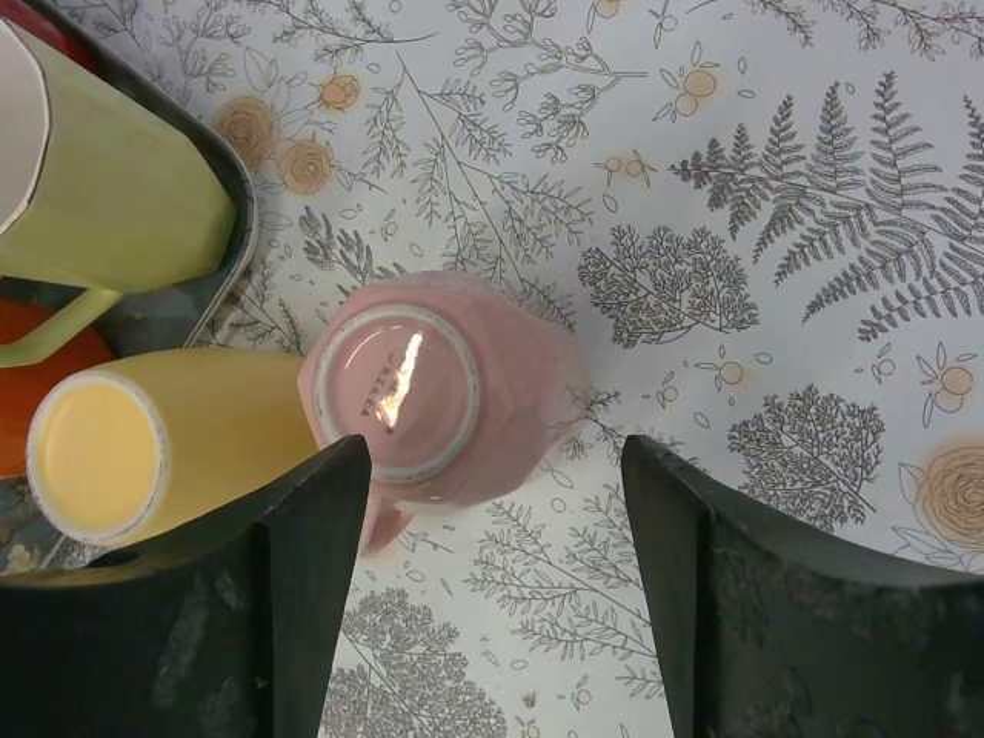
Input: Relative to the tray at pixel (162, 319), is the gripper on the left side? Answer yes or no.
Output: no
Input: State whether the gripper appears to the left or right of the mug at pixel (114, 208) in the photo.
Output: right
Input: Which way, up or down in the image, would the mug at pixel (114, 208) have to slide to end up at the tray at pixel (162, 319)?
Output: down
